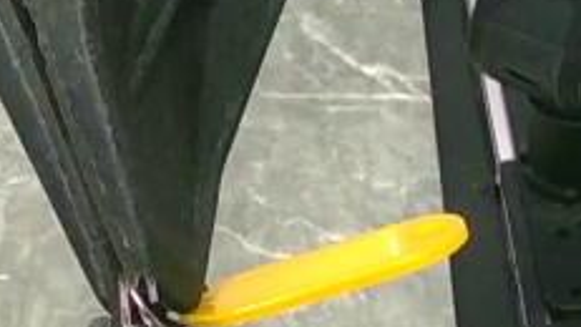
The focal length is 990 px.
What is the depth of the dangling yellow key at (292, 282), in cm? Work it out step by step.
Actual size ~ 4.8 cm
Edge pixels: (184, 317), (465, 229)
Apparent size = sqrt((465 - 184)**2 + (317 - 229)**2) = 294 px
Depth = focal length * actual size / apparent size = 990 * 4.8 / 294 = 16.2 cm
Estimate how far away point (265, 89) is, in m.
0.69
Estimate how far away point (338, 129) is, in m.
0.65
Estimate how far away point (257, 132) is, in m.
0.66
